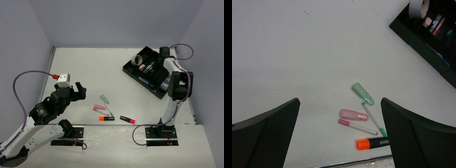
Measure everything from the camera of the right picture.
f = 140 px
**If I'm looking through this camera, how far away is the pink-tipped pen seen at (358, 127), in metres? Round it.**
It's about 0.39 m away.

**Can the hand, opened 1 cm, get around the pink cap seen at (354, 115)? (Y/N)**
N

